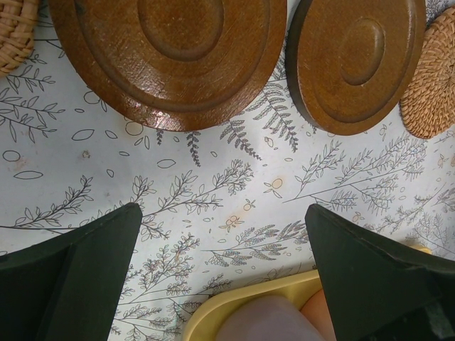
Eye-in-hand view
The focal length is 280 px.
* **the woven coaster located at 429,99 sideways distance from gripper:** Right by 17.1 cm.
* **the woven coaster located at 429,99 depth along approach from the gripper tips:** 11.2 cm.
* **L/R of the wooden coaster located at 179,65 w.r.t. gripper:** Left.
* **lateral move to align with the yellow tray located at 231,301:** Right by 0.5 cm.
